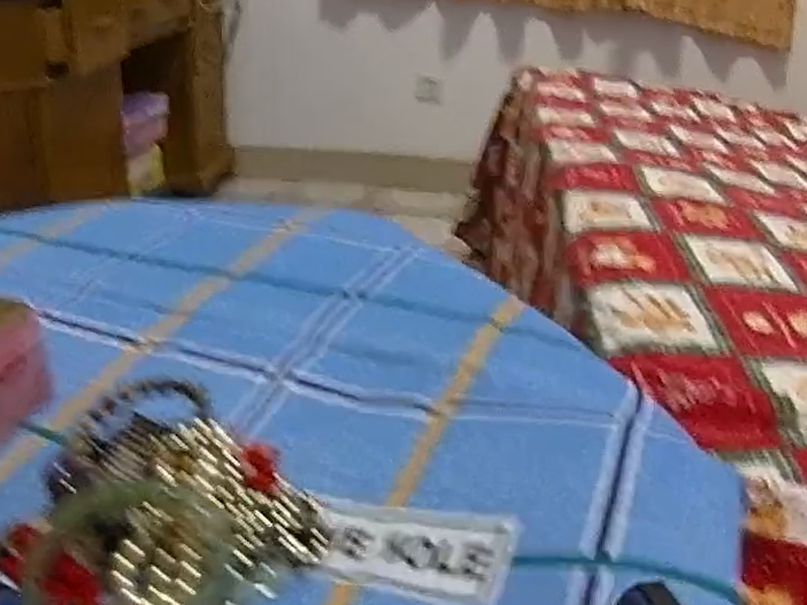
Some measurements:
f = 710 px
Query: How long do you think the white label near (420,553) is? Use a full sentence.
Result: Taking its longest dimension, the white label near (420,553) measures about 6.3 cm.
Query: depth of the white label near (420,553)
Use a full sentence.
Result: Judging by eye, the white label near (420,553) is 23.4 cm from the camera.
